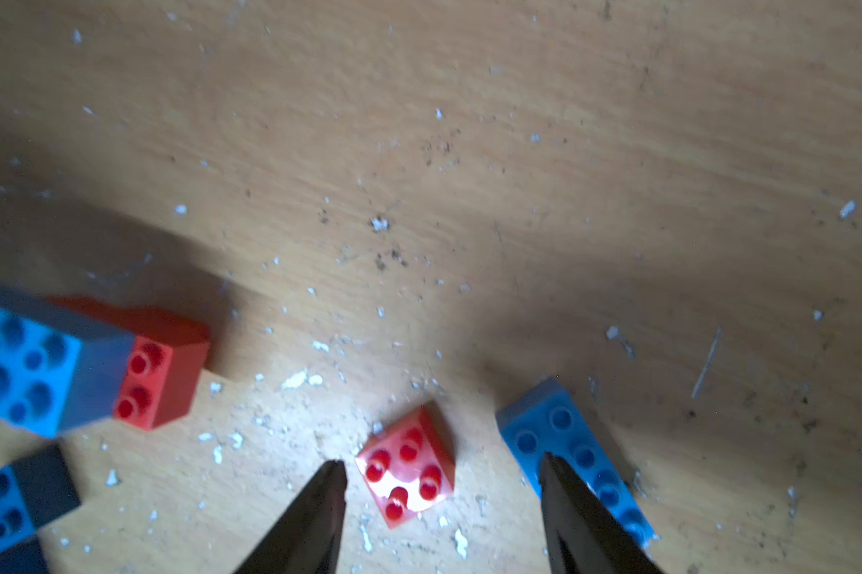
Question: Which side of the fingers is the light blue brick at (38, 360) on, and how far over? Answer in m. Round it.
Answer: Left 0.13 m

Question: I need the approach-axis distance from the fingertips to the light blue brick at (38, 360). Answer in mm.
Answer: 25 mm

